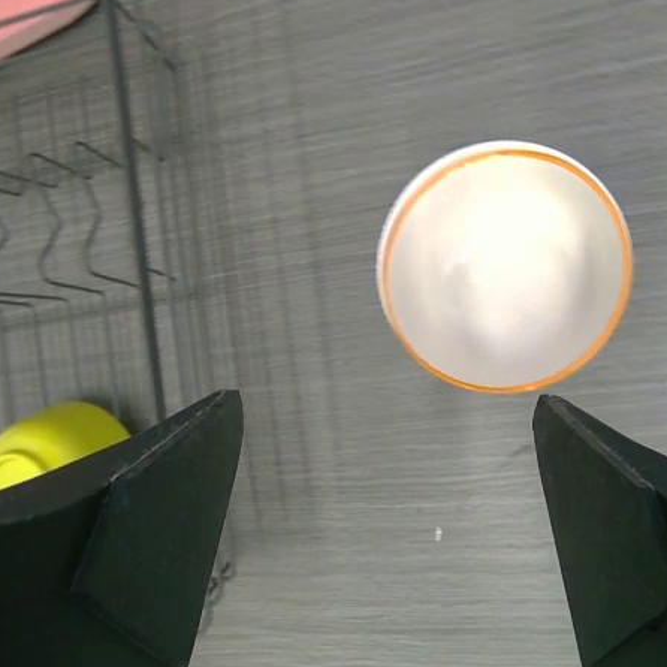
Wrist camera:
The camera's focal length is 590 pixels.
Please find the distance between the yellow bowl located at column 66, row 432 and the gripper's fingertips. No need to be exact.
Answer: 31 cm.
